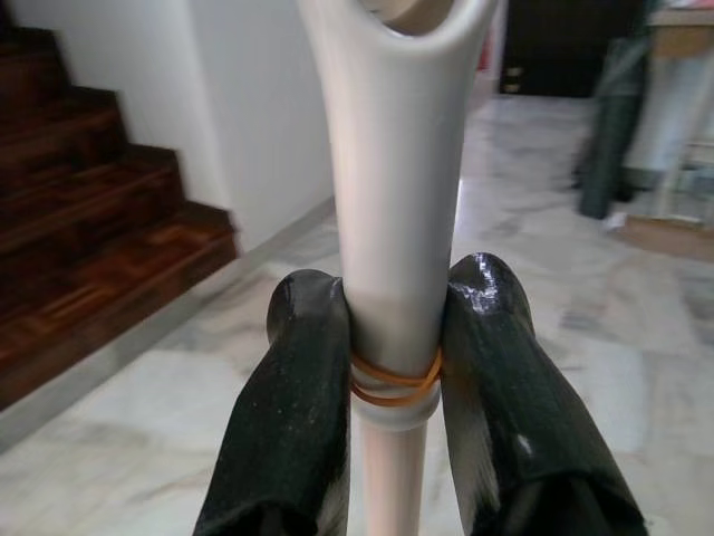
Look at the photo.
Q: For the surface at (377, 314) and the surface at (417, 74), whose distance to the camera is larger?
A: That's the surface at (377, 314).
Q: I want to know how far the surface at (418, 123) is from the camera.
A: The camera is 0.065 m from the surface at (418, 123).
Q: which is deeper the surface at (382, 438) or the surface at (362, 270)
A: The surface at (382, 438).
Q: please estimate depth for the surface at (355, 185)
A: 0.072 m, roughly.
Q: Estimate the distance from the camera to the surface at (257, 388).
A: Roughly 0.070 m from the viewpoint.
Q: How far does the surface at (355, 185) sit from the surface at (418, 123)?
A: Roughly 0.014 m in a straight line.
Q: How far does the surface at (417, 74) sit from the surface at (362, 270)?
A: That's roughly 0.034 m.
